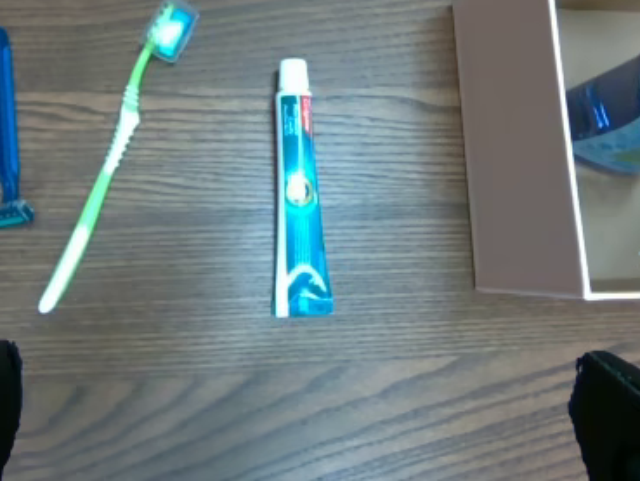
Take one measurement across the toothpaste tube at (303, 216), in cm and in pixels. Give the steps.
True span ≈ 14.4 cm
Edge pixels: (303, 59), (303, 315)
Span in the image = 315 - 59 = 256 px
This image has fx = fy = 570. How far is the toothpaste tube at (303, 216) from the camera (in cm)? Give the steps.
Depth = focal length × true span / span in the image = 570 × 14.4 / 256 = 32.1 cm
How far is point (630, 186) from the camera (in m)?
0.363
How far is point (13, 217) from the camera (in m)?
0.291
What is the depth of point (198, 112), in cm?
32.9
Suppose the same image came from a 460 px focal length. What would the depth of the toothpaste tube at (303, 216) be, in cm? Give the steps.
Depth = focal length × true span / span in the image = 460 × 14.4 / 256 = 25.9 cm
